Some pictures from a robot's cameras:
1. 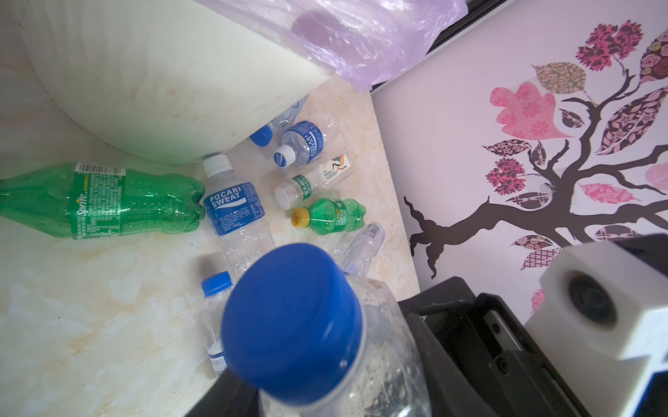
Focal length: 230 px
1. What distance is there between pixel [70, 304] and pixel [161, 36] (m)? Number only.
0.236
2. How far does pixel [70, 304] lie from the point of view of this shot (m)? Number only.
0.207
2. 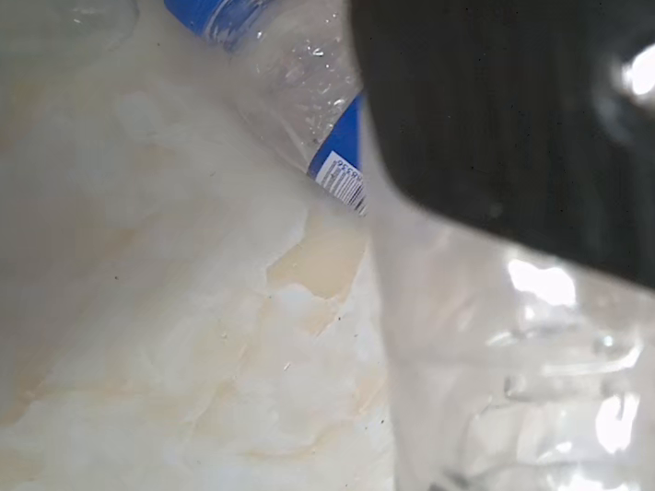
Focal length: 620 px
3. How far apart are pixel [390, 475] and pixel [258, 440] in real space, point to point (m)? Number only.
0.050
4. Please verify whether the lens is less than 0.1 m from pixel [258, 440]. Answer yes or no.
no
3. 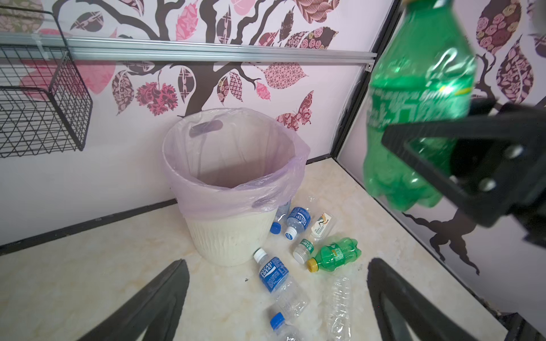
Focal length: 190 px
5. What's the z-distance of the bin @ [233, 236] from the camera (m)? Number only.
0.392
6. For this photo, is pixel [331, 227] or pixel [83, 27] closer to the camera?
pixel [83, 27]
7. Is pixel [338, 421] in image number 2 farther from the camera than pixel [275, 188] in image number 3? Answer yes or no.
no
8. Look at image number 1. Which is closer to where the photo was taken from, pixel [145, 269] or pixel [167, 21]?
pixel [167, 21]
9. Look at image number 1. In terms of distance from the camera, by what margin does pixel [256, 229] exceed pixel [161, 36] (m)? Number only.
0.163
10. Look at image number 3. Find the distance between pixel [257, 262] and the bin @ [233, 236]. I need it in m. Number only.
0.141
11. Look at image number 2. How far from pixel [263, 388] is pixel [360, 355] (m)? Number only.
0.035
